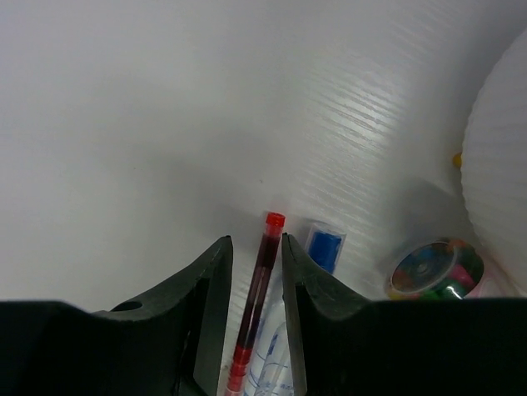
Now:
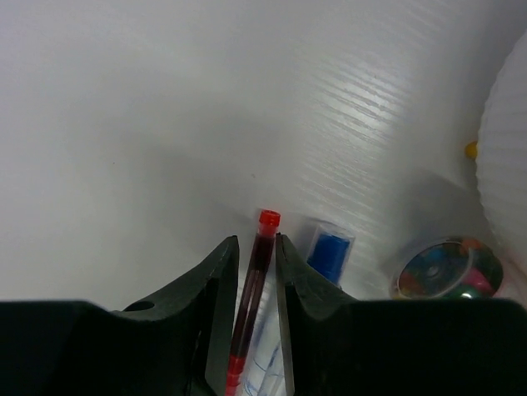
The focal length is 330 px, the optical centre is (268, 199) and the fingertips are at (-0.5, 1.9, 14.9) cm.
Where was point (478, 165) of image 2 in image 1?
[462, 173]
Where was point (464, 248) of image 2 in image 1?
[450, 247]
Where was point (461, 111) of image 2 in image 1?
[449, 125]
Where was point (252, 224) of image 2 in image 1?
[259, 225]
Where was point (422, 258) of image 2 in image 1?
[414, 257]
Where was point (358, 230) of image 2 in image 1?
[355, 232]
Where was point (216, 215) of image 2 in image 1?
[220, 217]
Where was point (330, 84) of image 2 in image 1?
[331, 100]
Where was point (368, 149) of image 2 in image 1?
[365, 158]
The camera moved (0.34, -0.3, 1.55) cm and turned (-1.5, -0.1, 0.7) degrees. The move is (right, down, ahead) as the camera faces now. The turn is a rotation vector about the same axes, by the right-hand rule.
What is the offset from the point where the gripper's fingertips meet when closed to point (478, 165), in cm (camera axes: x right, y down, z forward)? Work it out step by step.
Match in image 1: (462, 173)
Lens distortion: small
Corrected for the turn = (462, 173) rotated by (1.5, 0.1, -0.7) degrees = (463, 162)
Disparity in x = 463 − 478 = -15 px
Pixels from centre = 463 − 268 = 195 px
Depth = (focal length × move right − pixels from centre × move ahead) / disparity = (330 × 0.34 − 195 × 1.55) / (-15) = (112.2 − 302.25) / (-15) = -190.05 / (-15) = 12.7 cm
Right of the camera = (x − centre x) × depth / focal length = (478 − 268) × 12.7 / 330 = 8.1 cm
Down from the camera = (y − centre y) × depth / focal length = (165 − 199) × 12.7 / 330 = -1.3 cm
Offset = (right, down, depth) − fingertips = (8.1, -1.3, 12.7) − (-0.5, 1.9, 14.9) = (8.6, -3.2, -2.2) cm
Between the fingers? no
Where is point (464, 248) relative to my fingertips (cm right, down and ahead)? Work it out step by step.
Match in image 1: (450, 247)
Lens distortion: small, but the shift is too small to rely on once the turn is undone
Depth by eye ≈ 13.2 cm
Right of the camera ≈ 8.0 cm
Down from the camera ≈ 2.0 cm
Offset = (right, down, depth) − fingertips = (8.0, 2.0, 13.2) − (-0.5, 1.9, 14.9) = (8.5, 0.1, -1.7) cm
Between the fingers? no
